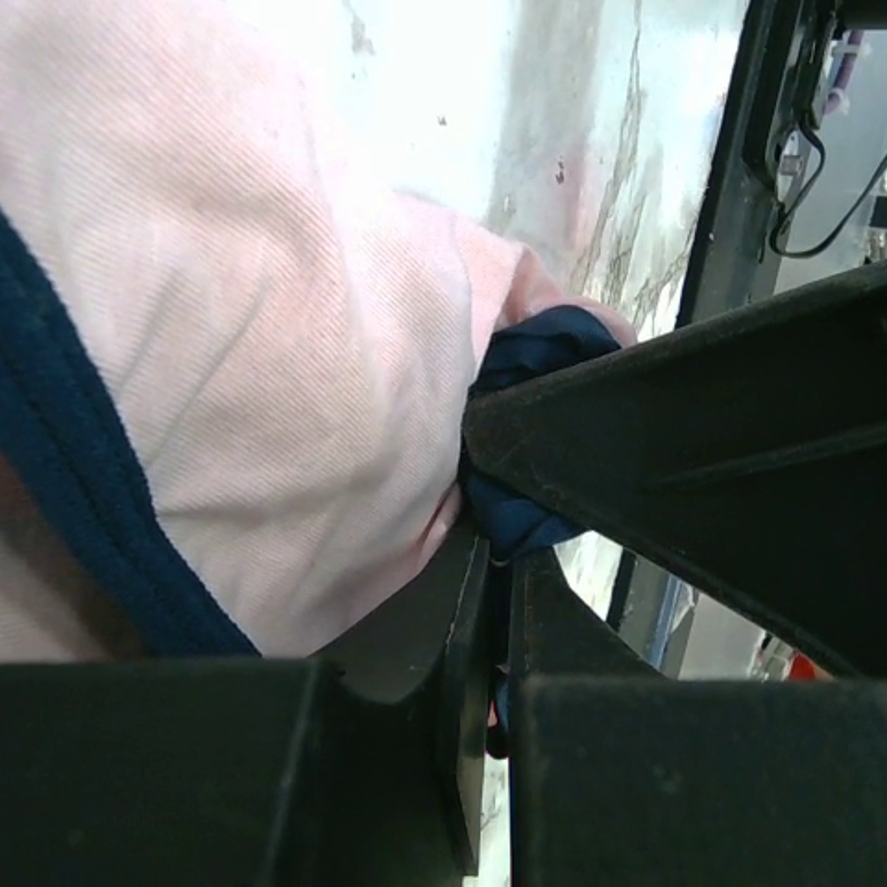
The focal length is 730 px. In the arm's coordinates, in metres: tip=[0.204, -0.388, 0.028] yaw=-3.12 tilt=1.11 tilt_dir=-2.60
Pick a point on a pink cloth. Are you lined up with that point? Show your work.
Pink cloth: pixel (285, 318)
Going straight down, the gripper lands at: (498, 543)
Error right in the picture ≈ -0.046 m
Error up in the picture ≈ 0.056 m
Picture right, in the arm's axes = (cos(yaw), sin(yaw)) = (cos(-3.12), sin(-3.12)) = (-1.000, -0.022)
Picture up, in the arm's axes = (-sin(yaw), cos(yaw)) = (0.022, -1.000)
Move = error right × picture right + error up × picture up = -0.046 × (-1.000, -0.022) + 0.056 × (0.022, -1.000) = (0.047, -0.055) m
New position = tip + move = (0.204, -0.388) + (0.047, -0.055) = (0.251, -0.443) m
Distance to move = √(0.047² + (-0.055)²) = 0.072 m
Lined up (within 0.02 m)? 0.072 ≥ 0.02, so no
